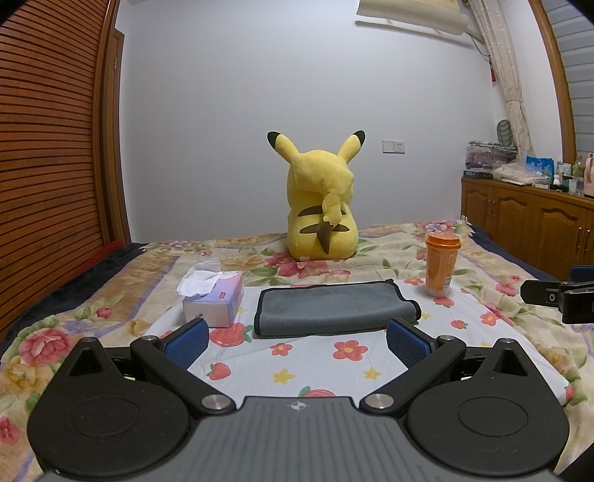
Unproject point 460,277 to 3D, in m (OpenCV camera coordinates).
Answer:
(0.446, 0.056, 0.678)

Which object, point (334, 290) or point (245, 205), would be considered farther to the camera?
point (245, 205)

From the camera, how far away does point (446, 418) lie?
49mm

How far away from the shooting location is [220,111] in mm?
1614

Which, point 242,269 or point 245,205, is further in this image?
point 245,205

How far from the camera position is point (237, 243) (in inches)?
43.02

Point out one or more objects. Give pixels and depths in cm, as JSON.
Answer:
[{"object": "grey towel", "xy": [334, 309], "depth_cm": 51.6}, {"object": "sheet", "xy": [319, 370], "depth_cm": 37.1}]

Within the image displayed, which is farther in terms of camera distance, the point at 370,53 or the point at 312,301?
the point at 370,53

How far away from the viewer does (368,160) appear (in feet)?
5.841

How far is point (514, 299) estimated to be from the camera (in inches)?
21.13

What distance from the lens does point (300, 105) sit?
1.641m

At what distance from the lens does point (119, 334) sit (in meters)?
0.458

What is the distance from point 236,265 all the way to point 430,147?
1.674 meters

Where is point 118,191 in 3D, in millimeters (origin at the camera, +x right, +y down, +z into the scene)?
(-1300, -472, 1623)

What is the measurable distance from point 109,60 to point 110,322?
97.2 centimetres

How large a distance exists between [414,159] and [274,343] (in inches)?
71.10

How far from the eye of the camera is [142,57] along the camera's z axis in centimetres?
140.3

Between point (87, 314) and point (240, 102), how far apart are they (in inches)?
63.76
